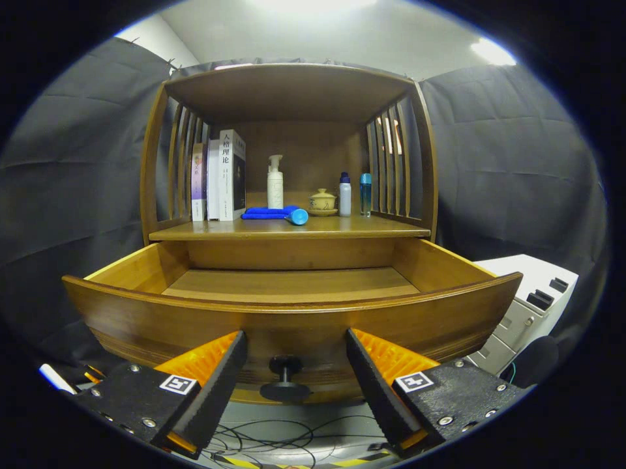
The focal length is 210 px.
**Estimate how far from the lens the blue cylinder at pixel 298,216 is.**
41.8 centimetres

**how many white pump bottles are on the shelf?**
Just one

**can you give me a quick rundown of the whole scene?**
A brown wooden cabinet with slatted sides stands in front of dark fabric curtains, with books, bottles, a small lidded cup and something blue on its shelf. The drawer below is pulled out and looks empty, and two black and orange gripper fingers are near its front. There are loose cables on the floor and a white cabinet off to the right.

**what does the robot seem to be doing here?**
Opening or closing a wooden drawer

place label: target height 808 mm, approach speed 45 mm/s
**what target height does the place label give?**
The label gives a target height of 808 mm.

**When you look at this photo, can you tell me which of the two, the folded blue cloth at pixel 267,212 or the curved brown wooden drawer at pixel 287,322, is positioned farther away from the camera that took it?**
the folded blue cloth

